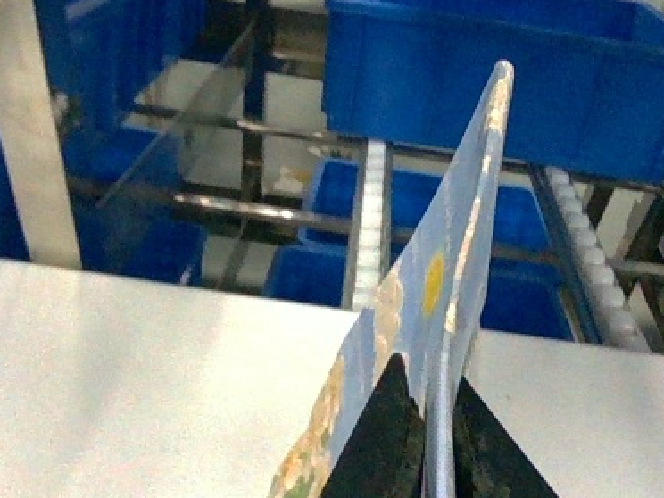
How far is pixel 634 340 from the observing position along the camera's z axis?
59.6 centimetres

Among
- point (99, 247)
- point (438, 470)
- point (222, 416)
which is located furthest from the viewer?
point (99, 247)

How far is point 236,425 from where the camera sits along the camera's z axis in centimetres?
43.2

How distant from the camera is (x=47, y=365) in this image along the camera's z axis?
1.480ft

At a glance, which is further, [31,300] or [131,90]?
[131,90]

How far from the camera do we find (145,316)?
0.483 m

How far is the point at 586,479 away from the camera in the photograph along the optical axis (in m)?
0.427

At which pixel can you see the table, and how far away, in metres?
(8,411), 0.428 metres

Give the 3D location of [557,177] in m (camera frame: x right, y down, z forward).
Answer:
(0.278, -0.088, 0.864)

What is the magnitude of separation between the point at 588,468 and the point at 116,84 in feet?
2.023

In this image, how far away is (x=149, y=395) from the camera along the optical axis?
1.451 ft

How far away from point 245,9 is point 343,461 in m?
1.094

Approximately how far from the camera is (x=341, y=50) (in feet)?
2.717

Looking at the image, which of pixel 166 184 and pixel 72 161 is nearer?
pixel 72 161

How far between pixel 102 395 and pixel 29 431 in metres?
0.044

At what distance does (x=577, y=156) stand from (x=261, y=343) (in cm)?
55.9

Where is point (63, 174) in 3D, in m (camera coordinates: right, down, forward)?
(-0.168, -0.047, 0.451)

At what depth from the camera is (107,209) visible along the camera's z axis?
0.578 meters
